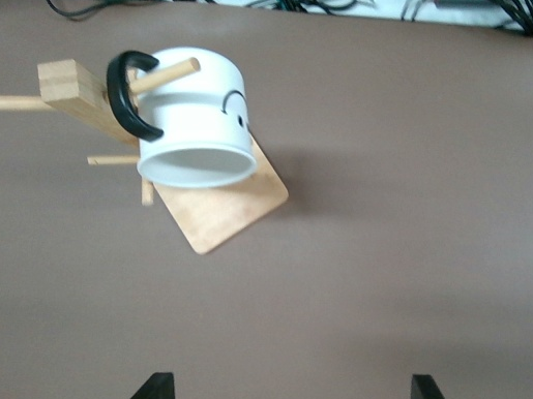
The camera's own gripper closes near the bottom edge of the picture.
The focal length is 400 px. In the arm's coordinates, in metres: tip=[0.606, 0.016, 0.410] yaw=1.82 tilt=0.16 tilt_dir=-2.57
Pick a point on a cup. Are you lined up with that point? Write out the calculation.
Cup: at (188, 123)
Spot straight below the gripper: (327, 305)
Gap right in the picture ≈ -0.087 m
Gap up in the picture ≈ 0.160 m
Picture right, in the arm's axes = (cos(yaw), sin(yaw)) = (cos(1.82), sin(1.82)) = (-0.247, 0.969)
Picture up, in the arm's axes = (-sin(yaw), cos(yaw)) = (-0.969, -0.247)
Move = gap right × picture right + gap up × picture up = -0.087 × (-0.247, 0.969) + 0.160 × (-0.969, -0.247) = (-0.134, -0.124) m
New position = tip + move = (0.606, 0.016) + (-0.134, -0.124) = (0.472, -0.108) m
Length of the move = √((-0.134)² + (-0.124)²) = 0.183 m
Lined up (within 0.02 m)? 0.183 ≥ 0.02, so no
